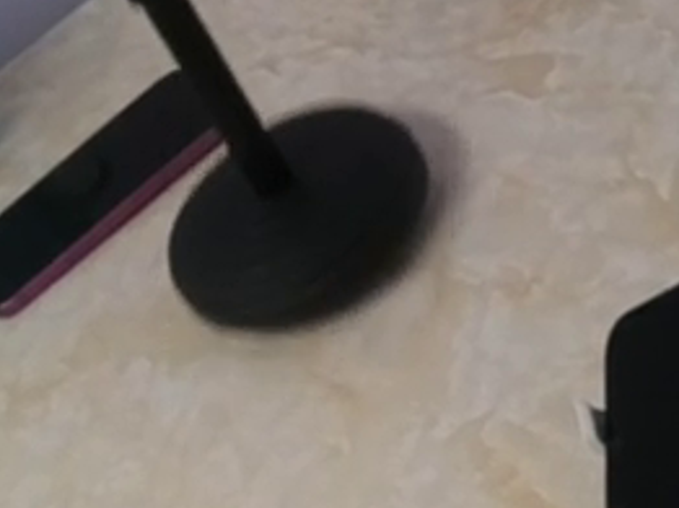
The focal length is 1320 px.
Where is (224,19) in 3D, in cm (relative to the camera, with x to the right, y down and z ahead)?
(-6.2, -12.5, 70.1)

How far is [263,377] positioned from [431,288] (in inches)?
2.81

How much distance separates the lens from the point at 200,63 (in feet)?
1.534

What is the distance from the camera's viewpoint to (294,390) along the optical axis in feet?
1.587

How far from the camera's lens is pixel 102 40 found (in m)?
0.748

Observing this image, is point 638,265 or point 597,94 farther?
point 597,94

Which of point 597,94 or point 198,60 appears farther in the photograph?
point 597,94

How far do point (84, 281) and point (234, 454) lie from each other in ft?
0.496

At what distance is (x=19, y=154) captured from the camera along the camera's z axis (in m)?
0.700

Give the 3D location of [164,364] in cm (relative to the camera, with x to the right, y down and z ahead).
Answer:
(-7.0, 4.4, 52.7)

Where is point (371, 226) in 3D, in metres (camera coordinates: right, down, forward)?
(0.012, -0.010, 0.494)

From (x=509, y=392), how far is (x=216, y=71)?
0.509ft

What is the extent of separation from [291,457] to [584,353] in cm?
10.9

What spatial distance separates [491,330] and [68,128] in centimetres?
32.1

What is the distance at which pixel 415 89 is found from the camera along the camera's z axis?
0.578 metres

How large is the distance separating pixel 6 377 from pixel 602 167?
271mm

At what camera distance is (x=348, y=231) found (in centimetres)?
49.5

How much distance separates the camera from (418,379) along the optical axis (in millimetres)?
460

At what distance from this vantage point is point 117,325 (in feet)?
1.831

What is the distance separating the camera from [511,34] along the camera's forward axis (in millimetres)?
575
